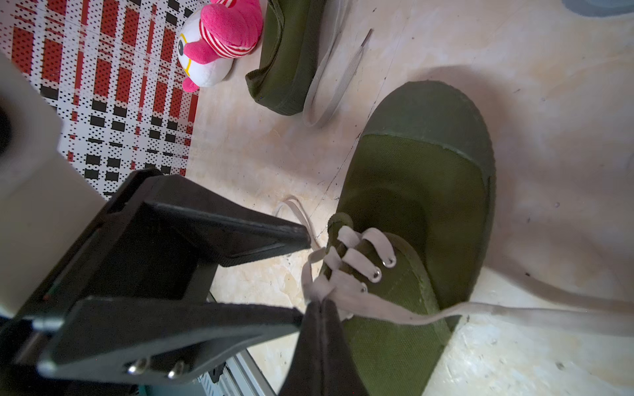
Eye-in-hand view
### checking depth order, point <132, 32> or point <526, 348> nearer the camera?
Point <526, 348>.

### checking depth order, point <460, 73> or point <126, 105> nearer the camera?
Point <460, 73>.

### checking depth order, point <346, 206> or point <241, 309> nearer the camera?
Point <241, 309>.

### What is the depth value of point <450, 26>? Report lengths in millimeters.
172 mm.

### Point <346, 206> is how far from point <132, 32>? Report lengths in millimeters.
632 mm.

